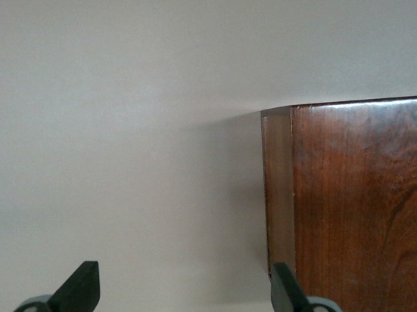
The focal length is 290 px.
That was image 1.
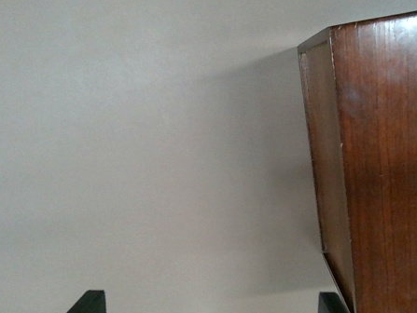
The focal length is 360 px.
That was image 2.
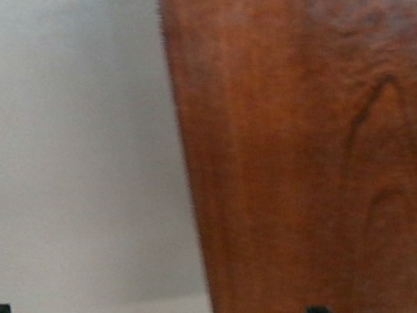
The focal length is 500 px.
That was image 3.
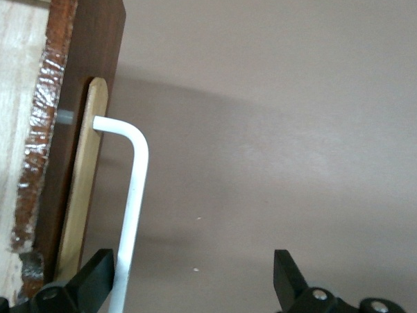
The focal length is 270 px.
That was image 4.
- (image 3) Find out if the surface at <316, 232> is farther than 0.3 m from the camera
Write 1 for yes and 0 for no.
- 1
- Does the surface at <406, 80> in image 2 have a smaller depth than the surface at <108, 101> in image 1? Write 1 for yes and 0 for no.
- 1
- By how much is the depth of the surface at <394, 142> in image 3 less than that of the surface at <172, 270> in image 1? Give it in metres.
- 0.241 m
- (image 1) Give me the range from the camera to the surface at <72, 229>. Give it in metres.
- 0.608 m
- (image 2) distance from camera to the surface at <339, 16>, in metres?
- 0.527 m
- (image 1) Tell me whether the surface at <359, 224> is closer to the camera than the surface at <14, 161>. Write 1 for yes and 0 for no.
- 1
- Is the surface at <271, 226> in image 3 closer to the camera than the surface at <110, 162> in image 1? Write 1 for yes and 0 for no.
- 1
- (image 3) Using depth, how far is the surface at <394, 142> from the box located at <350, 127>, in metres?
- 0.036 m
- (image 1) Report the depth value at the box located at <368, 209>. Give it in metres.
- 0.381 m
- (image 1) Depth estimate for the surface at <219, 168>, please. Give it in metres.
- 0.592 m
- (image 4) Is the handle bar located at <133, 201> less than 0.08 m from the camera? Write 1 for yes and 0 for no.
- 0
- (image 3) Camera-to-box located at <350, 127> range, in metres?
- 0.374 m
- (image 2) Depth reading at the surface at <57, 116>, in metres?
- 0.603 m
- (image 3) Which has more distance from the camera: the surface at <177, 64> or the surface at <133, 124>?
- The surface at <133, 124>
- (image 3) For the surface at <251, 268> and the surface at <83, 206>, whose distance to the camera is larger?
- The surface at <83, 206>
